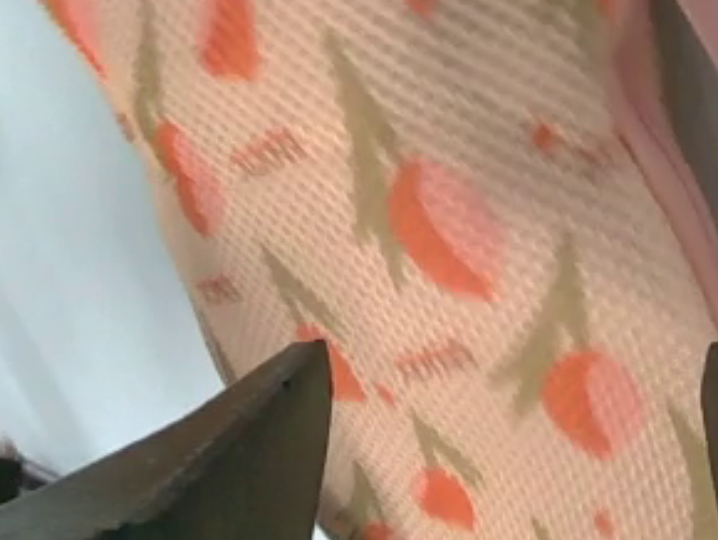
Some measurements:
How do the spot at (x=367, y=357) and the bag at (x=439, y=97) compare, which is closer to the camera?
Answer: the bag at (x=439, y=97)
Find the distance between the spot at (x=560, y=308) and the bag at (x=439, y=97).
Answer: 4.7 centimeters
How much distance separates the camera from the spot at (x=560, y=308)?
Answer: 18.4 centimeters
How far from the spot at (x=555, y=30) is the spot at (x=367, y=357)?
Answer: 9.3 centimeters
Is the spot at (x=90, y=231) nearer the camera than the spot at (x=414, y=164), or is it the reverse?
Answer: the spot at (x=414, y=164)
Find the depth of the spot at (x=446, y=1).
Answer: 16.1 centimeters
